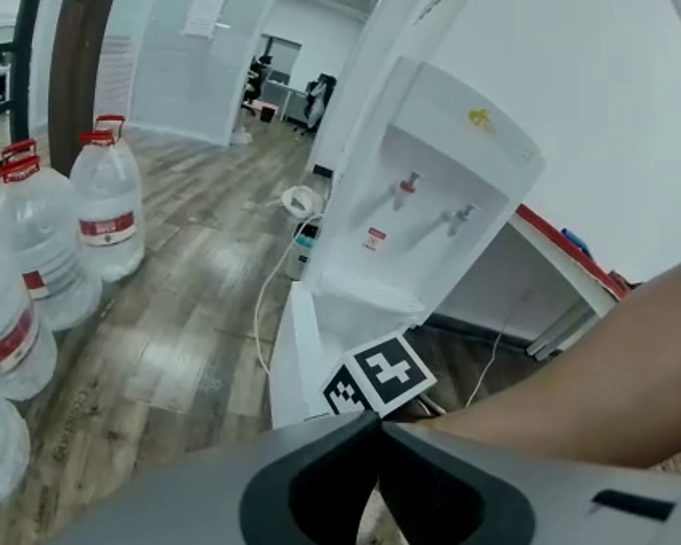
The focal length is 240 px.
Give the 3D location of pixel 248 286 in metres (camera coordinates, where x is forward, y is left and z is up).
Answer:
(1.014, 0.390, -0.055)

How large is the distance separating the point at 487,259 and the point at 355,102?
6.838ft

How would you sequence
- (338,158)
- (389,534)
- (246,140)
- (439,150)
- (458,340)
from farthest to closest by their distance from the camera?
(246,140) → (338,158) → (458,340) → (389,534) → (439,150)

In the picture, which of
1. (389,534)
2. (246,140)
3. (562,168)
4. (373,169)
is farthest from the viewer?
(246,140)

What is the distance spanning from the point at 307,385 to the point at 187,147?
2696mm

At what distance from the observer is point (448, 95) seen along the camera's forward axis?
28.6cm

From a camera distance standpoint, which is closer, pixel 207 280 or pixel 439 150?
pixel 439 150

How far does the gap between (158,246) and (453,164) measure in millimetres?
1200

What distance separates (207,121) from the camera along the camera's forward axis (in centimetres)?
233.7

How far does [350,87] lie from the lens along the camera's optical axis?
2117 mm

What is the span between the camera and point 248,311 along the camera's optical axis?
36.06 inches

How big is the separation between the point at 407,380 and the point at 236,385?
2.163ft

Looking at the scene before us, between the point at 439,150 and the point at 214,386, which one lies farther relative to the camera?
the point at 214,386

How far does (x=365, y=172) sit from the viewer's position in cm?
37.2

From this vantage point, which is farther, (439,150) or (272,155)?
(272,155)

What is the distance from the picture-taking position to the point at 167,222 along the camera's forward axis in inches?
45.80

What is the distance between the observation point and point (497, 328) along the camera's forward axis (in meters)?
1.25

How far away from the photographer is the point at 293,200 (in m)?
1.80

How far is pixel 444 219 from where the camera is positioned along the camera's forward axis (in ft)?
1.36

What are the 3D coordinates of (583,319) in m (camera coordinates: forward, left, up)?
(1.099, -1.575, -0.251)

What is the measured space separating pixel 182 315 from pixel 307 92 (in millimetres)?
5074

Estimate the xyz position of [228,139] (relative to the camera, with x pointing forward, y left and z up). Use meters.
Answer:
(2.472, 1.222, 1.455)

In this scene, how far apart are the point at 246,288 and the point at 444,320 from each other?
3.221 feet
